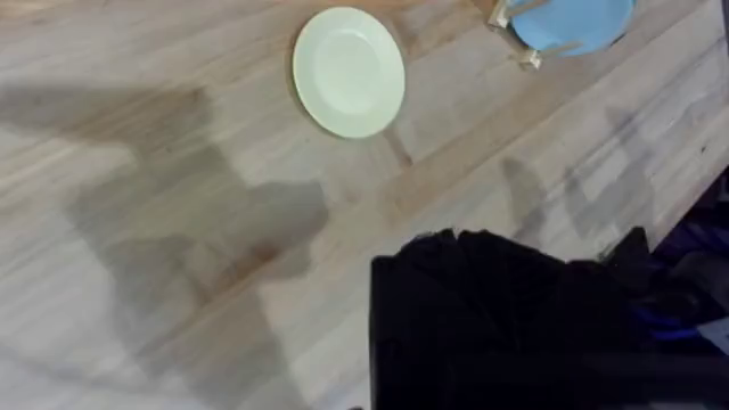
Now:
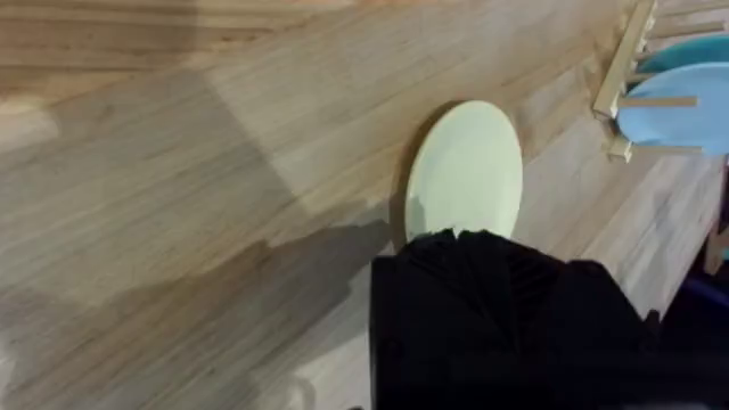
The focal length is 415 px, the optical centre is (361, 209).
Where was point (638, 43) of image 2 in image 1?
out of view
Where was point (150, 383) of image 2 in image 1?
[132, 146]
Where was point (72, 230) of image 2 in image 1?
[89, 58]
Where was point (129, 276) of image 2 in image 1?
[117, 86]
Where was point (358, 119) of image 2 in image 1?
[250, 16]
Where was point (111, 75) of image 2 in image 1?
out of view
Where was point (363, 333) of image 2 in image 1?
[274, 155]
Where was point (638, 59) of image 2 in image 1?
out of view
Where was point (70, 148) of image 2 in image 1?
[86, 19]
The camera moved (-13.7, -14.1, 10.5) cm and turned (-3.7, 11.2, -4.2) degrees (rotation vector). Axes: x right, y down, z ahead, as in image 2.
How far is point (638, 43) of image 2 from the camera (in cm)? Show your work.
In image 1: out of view, so can't triangulate
Depth ~ 37.0 cm
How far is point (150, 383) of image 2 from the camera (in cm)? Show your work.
In image 1: (132, 146)
Lens distortion: small
With the camera's turn undone = (132, 146) rotated by (3.7, -11.2, 4.2) degrees = (15, 84)
Disparity in y = 84 - 383 = -299 px
Pixels from centre = 84 - 209 = -125 px
Depth = (focal length * move down - pixels from centre * move ahead) / disparity = (415 * (-14.1) - (-125) * 10.5) / (-299) = (-5851.5 - (-1312.5)) / (-299) = -4539 / (-299) = 15.2 cm
